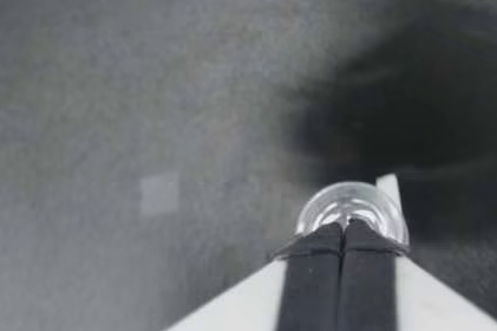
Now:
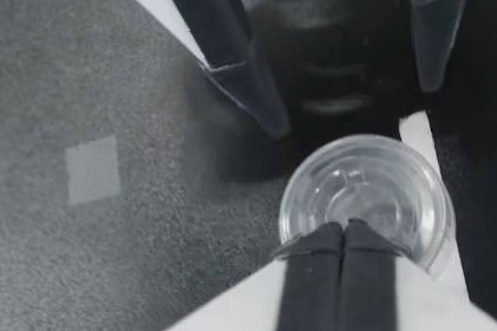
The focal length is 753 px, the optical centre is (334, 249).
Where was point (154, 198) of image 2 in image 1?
[201, 217]
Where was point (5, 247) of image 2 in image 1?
[88, 242]
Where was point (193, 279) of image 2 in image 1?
[224, 275]
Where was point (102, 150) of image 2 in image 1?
[167, 181]
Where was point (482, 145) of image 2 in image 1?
[431, 202]
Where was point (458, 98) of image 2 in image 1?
[418, 170]
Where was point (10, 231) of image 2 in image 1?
[93, 231]
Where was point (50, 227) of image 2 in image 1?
[123, 231]
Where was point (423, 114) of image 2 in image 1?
[393, 178]
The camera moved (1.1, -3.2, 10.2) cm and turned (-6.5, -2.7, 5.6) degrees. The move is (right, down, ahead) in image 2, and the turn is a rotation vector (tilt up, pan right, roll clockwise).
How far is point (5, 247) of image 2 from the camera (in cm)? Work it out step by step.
In image 1: (88, 242)
Lens distortion: small
Corrected for the turn = (88, 242) rotated by (6.5, 2.7, -5.6) degrees = (122, 179)
Shift in x = 122 - 5 = 117 px
Pixels from centre = 122 - 334 = -212 px
Depth = (focal length * move right - pixels from centre * move ahead) / shift = (753 * 1.1 - (-212) * 10.2) / 117 = (828.3 - (-2162.4)) / 117 = 2990.7 / 117 = 25.6 cm
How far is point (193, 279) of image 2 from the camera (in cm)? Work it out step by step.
In image 1: (224, 275)
Lens distortion: small
Corrected for the turn = (224, 275) rotated by (6.5, 2.7, -5.6) degrees = (259, 199)
Shift in y = 199 - 279 = -80 px
Pixels from centre = 199 - 249 = -50 px
Depth = (focal length * move down - pixels from centre * move ahead) / shift = (753 * (-3.2) - (-50) * 10.2) / (-80) = (-2409.6 - (-510)) / (-80) = -1899.6 / (-80) = 23.7 cm
